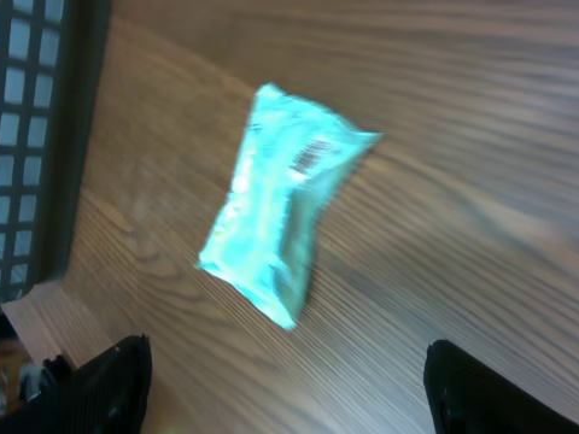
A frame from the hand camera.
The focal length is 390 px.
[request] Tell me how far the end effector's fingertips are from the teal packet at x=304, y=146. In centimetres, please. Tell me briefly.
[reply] 14.4 cm.
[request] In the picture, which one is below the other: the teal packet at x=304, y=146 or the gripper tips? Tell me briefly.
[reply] In the picture, the gripper tips are below the teal packet at x=304, y=146.
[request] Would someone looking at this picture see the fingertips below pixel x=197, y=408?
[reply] No.
